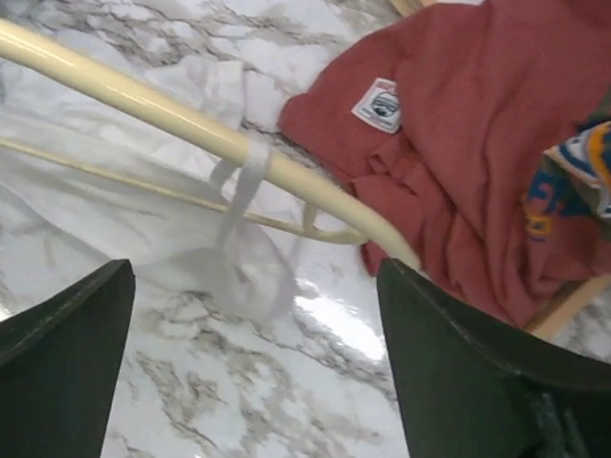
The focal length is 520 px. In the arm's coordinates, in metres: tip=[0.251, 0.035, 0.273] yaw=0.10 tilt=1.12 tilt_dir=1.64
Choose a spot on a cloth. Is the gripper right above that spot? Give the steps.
Cloth: at (494, 80)
Spot straight below the gripper: (242, 311)
Offset right in the image ~ 0.184 m
Offset up in the image ~ 0.164 m
Image right, in the arm's axes = (cos(yaw), sin(yaw)) = (cos(0.10), sin(0.10)) = (0.995, 0.100)
Image up, in the arm's axes = (-sin(yaw), cos(yaw)) = (-0.100, 0.995)
Move = offset right * image right + offset up * image up = 0.184 * (0.995, 0.100) + 0.164 * (-0.100, 0.995) = (0.167, 0.182) m
Goal = tip + move = (0.251, 0.035) + (0.167, 0.182) = (0.418, 0.217) m
Length of the move = sqrt(0.167**2 + 0.182**2) = 0.247 m
Lined up (within 0.02 m)? 0.247 >= 0.02, so no
